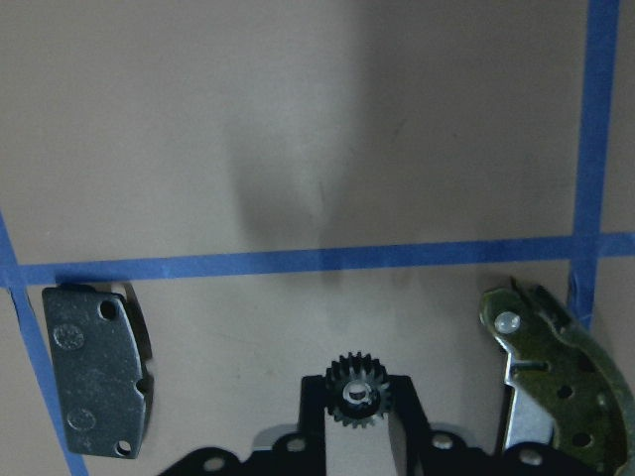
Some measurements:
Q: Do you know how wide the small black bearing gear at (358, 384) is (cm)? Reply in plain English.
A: I'd estimate 1.9 centimetres.
